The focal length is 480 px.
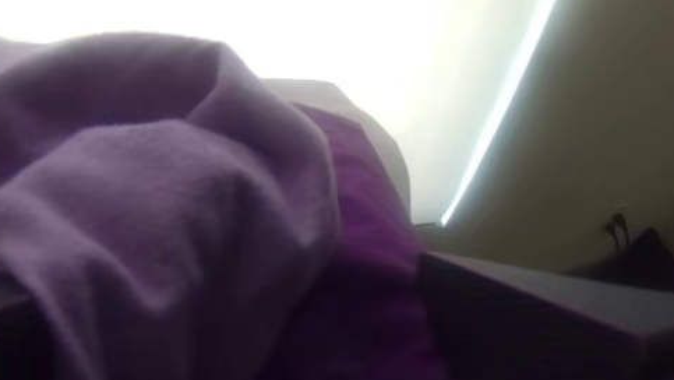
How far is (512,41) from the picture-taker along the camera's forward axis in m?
0.56

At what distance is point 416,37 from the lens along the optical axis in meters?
0.52

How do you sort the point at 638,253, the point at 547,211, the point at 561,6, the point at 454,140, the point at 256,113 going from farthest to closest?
the point at 638,253, the point at 547,211, the point at 454,140, the point at 561,6, the point at 256,113

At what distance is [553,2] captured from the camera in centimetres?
52.2

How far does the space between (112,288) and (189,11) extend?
0.41 metres

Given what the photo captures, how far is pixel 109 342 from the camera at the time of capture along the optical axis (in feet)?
0.24

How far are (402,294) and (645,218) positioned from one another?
1230mm

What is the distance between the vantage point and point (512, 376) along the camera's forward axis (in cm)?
7.6

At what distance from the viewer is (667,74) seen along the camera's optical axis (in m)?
0.67

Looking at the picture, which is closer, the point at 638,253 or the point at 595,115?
the point at 595,115

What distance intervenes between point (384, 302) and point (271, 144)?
0.05 m

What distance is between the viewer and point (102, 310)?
0.07 meters

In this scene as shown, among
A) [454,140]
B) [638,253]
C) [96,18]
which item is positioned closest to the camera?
[96,18]

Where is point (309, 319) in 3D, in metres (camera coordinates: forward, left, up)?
(0.125, 0.007, -0.034)

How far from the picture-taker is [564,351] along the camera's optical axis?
65 mm

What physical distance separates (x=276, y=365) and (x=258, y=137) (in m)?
0.06

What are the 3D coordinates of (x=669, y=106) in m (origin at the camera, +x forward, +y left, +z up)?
(0.737, -0.632, 0.136)

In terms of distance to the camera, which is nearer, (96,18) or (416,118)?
(96,18)

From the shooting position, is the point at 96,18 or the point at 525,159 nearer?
the point at 96,18

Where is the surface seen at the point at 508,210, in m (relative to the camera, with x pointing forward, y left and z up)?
(0.862, -0.322, -0.043)

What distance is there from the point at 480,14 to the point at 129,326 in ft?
1.77

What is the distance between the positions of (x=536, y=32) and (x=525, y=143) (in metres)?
0.21

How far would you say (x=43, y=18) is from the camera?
38.1 centimetres
